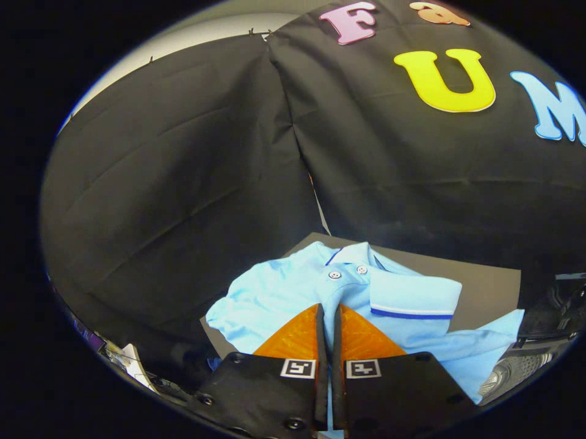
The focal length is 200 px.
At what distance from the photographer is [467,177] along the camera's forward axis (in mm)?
441

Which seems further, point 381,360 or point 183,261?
point 183,261

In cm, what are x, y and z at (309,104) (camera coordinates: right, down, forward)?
(3.6, -50.1, 64.3)

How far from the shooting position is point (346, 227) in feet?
2.818

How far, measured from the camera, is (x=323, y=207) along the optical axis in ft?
2.796

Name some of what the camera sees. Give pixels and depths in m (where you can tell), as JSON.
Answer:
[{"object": "table", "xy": [486, 286], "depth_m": 0.144}, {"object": "washing machine", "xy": [523, 365]}, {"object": "shirt", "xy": [364, 292]}]

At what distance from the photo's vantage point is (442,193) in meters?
0.532

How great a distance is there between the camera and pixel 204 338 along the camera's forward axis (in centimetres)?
65.8

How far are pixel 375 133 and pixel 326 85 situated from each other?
0.283 m

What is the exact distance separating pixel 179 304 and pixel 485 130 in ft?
4.064

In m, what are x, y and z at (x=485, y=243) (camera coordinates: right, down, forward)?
(0.693, 0.095, 0.473)

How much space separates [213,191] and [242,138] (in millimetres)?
239

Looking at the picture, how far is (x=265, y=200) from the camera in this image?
2.355ft

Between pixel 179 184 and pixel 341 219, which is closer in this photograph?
pixel 179 184

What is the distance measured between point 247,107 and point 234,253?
24.87 inches

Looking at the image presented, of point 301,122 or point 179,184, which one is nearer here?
point 179,184

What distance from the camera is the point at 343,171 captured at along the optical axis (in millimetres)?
728

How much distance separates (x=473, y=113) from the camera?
12.58 inches
